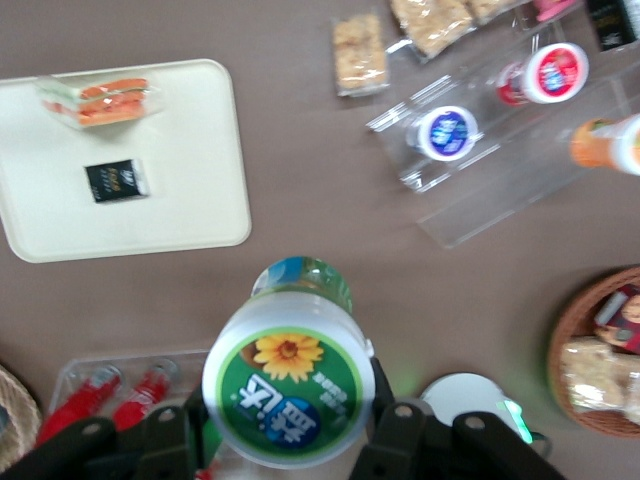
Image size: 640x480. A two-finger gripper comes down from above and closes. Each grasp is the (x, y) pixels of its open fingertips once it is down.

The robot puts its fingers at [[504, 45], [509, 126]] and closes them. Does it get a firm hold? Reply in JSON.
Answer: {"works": false, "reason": "slips"}

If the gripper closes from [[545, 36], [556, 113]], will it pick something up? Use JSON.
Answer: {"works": true}

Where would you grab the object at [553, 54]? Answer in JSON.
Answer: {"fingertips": [[534, 42], [546, 113]]}

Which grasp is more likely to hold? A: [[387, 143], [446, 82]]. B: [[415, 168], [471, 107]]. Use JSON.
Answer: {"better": "B", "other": "slips"}

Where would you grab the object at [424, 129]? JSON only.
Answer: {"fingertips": [[437, 99], [440, 169]]}

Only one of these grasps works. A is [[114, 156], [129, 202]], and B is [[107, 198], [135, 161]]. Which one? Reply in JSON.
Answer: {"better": "A", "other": "too_narrow"}

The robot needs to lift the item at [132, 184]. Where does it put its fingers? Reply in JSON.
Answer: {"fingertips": [[114, 155], [128, 204]]}

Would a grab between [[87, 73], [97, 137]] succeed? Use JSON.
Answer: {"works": true}

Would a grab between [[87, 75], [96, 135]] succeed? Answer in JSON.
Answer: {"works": true}

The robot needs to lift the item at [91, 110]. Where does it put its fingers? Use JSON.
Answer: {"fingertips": [[73, 77], [90, 132]]}

